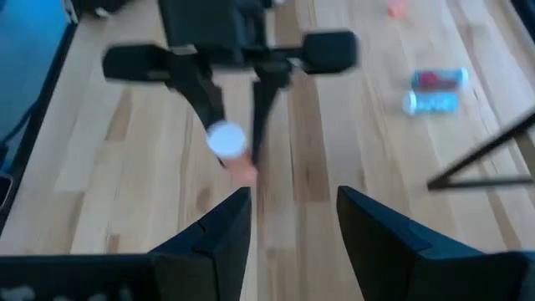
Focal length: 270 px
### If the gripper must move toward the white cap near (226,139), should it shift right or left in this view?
left

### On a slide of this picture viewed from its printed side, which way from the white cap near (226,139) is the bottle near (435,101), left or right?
right

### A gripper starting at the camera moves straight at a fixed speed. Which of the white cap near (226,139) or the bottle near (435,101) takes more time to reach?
the bottle

